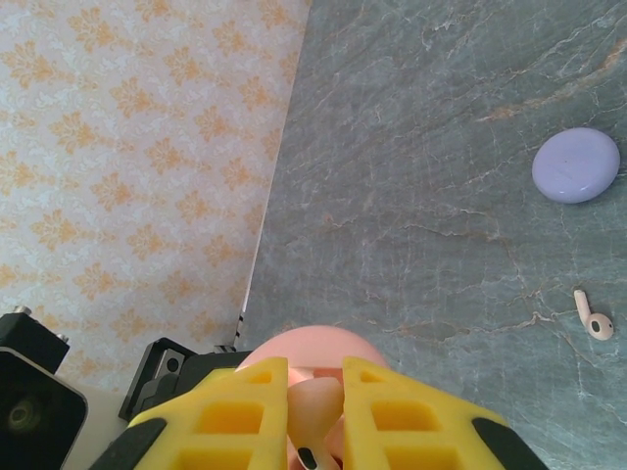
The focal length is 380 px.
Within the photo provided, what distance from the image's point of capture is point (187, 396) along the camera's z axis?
0.233ft

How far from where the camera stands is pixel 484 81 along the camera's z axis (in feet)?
1.08

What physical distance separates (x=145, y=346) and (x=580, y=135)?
67.0 cm

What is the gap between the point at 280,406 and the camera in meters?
0.07

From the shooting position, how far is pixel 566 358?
249mm

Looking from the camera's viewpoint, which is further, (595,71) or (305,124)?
(305,124)

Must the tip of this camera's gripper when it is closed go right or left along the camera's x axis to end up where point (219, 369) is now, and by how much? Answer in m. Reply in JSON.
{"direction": "left", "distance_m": 0.035}

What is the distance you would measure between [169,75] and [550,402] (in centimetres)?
62.4

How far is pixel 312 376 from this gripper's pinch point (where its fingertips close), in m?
0.002

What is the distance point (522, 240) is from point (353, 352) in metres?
0.24

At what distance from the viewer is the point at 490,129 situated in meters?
0.32

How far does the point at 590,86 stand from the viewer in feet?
0.86

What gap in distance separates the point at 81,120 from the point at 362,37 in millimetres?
408

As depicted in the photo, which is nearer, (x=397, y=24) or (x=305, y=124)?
(x=397, y=24)

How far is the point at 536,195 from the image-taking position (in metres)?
0.28

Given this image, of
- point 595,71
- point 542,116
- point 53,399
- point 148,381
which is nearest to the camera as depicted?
point 53,399

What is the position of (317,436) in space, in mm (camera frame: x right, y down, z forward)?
(0, 46, 86)

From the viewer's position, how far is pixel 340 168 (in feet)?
1.58

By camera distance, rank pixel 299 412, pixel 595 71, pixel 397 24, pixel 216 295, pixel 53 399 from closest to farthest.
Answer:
pixel 299 412, pixel 53 399, pixel 595 71, pixel 397 24, pixel 216 295

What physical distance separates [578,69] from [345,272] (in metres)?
0.28

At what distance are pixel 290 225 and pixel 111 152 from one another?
0.954 ft

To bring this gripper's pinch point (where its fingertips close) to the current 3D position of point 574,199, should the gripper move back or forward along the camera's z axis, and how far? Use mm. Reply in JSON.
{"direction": "forward", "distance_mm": 153}

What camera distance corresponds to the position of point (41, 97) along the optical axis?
1.678ft

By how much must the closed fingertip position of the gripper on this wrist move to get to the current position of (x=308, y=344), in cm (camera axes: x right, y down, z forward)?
(-0.3, -0.5, 1.0)

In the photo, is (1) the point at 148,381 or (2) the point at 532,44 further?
(2) the point at 532,44

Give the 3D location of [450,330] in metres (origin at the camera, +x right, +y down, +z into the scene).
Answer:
(0.112, 0.083, 0.323)

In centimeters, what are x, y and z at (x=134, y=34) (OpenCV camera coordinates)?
(-26.7, -28.8, 55.5)
